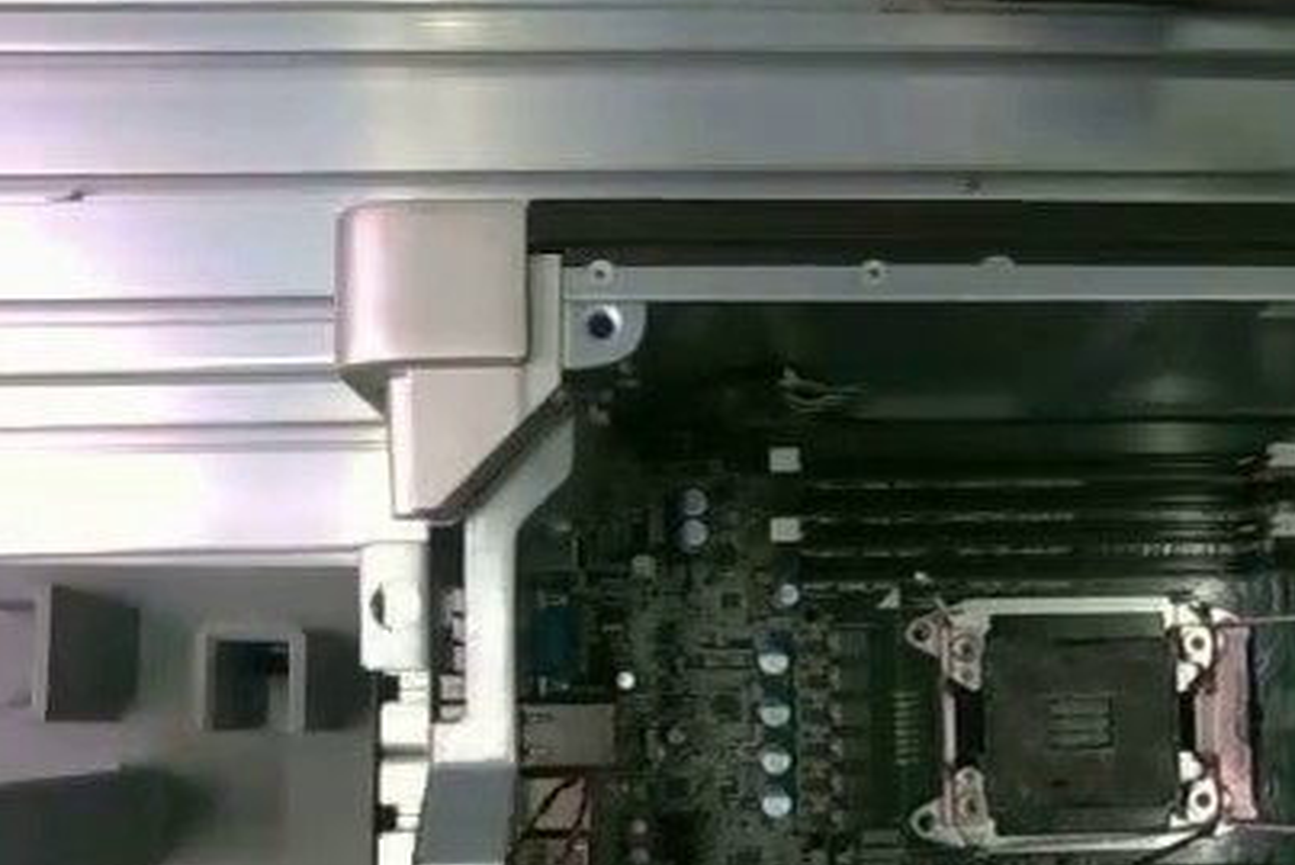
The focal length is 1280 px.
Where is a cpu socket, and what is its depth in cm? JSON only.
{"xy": [1097, 712], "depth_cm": 38.1}
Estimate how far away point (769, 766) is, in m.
0.37
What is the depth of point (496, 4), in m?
0.41
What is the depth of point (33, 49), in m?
0.40
